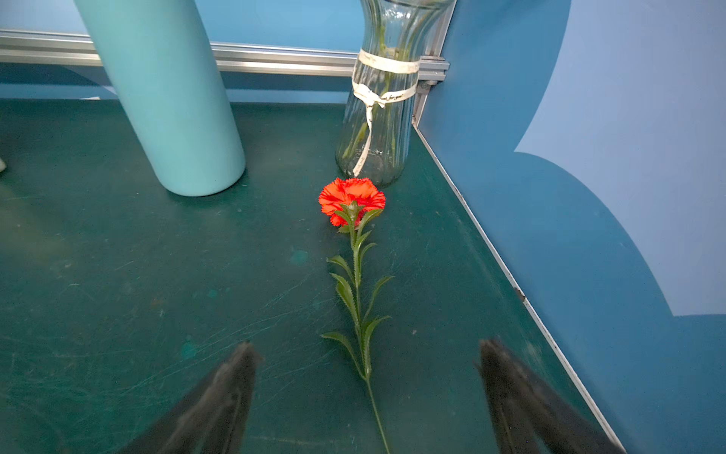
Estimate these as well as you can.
### How should I move — left/right, up/down — so the gripper aims at the stem located at [366, 379]?
1. 2 millimeters right / 127 millimeters up
2. 2 millimeters right / 127 millimeters down
2

### Tell me whether the jaws would still fall short of the stem located at [366, 379] once pushed 30 millimeters along their axis.
1. No
2. Yes
2

